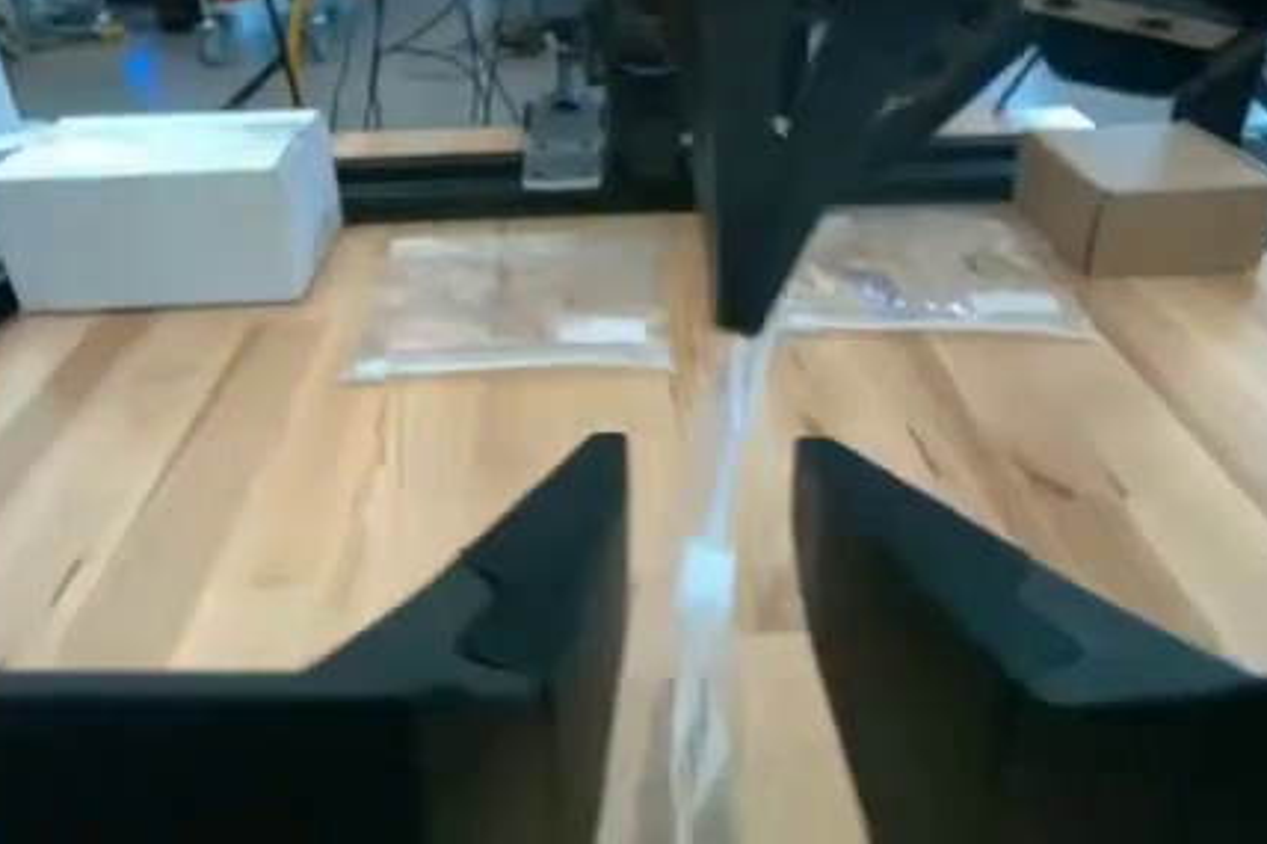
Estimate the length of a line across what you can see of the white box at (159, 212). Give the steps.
Physical size ~ 11.1 cm
Endpoints: (155, 116), (164, 306)
Apparent size = sqrt((164 - 155)**2 + (306 - 116)**2) = 190 px
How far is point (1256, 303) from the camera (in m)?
0.505
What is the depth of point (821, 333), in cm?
49.1
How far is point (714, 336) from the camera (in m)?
0.492
